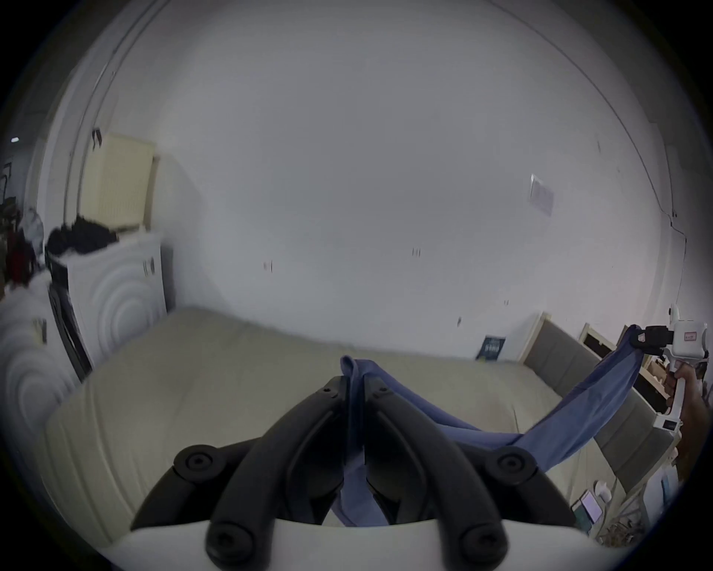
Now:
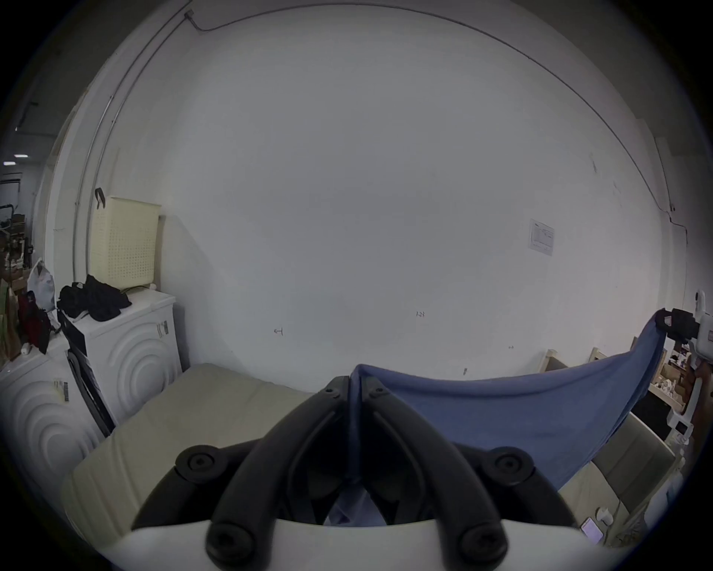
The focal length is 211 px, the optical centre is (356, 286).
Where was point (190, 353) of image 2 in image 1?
[176, 294]
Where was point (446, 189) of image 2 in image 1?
[447, 133]
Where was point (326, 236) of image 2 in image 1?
[323, 167]
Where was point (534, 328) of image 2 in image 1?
[529, 287]
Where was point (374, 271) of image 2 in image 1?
[370, 204]
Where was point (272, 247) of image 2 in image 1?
[267, 177]
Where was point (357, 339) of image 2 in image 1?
[349, 274]
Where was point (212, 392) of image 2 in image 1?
[194, 329]
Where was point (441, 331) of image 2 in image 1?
[436, 273]
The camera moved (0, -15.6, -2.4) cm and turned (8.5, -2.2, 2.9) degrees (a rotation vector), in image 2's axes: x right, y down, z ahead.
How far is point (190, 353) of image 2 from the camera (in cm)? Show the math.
In image 1: (176, 294)
Lens distortion: too large to triangulate
Estimated depth ≈ 100.4 cm
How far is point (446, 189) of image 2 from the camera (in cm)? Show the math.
In image 1: (447, 133)
Lens distortion: too large to triangulate
Estimated depth ≈ 83.5 cm
